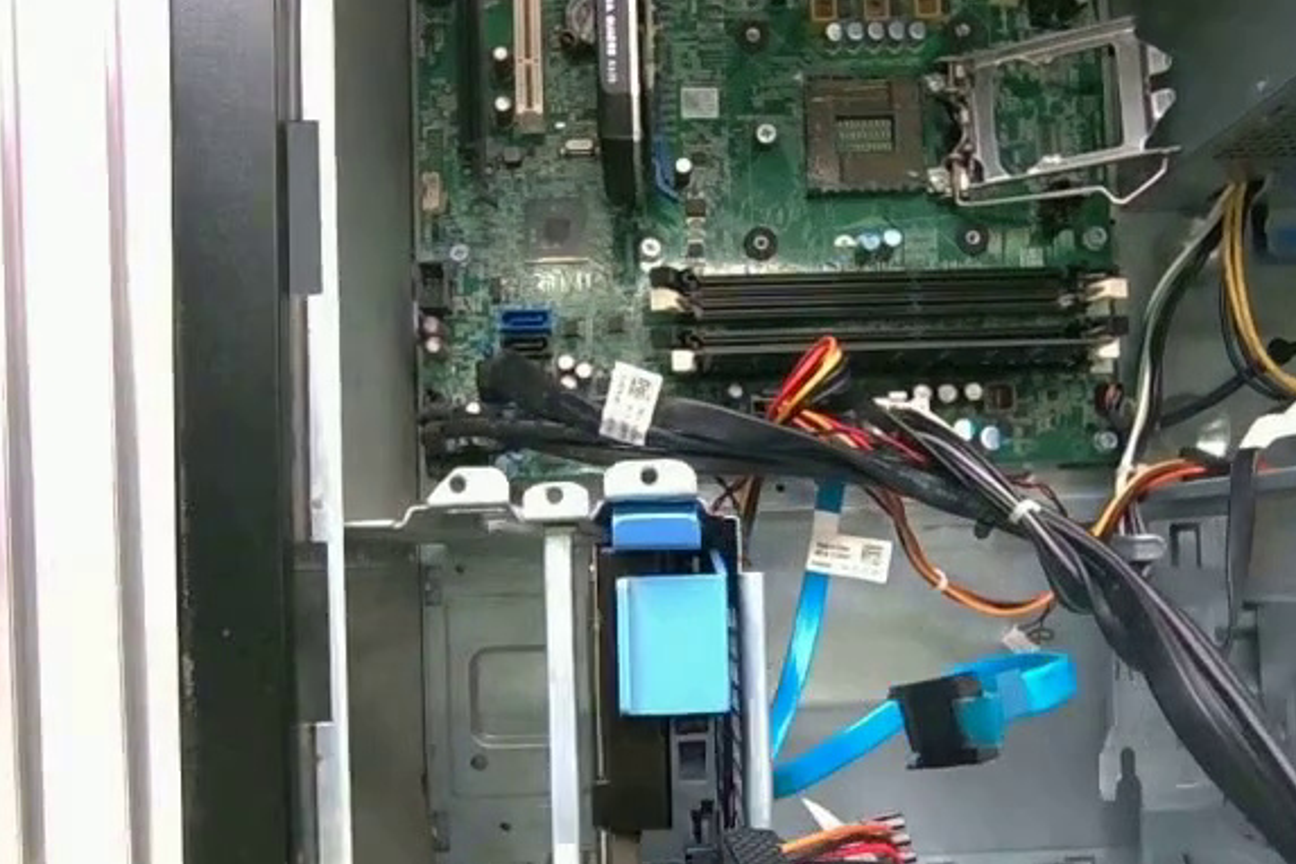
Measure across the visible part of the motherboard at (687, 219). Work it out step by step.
Real size ≈ 24.3 cm
Edges: (417, 219), (1109, 219)
Size in the image = 1109 − 417 = 692 px
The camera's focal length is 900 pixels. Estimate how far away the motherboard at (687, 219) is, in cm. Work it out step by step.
Distance = focal length × real size ÷ size in the image = 900 × 24.3 ÷ 692 = 31.6 cm
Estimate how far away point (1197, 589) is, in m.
0.26
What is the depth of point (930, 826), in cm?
32.5
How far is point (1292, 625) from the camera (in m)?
0.24
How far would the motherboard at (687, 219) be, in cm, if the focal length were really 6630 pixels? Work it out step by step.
Distance = focal length × real size ÷ size in the image = 6630 × 24.3 ÷ 692 = 232.8 cm
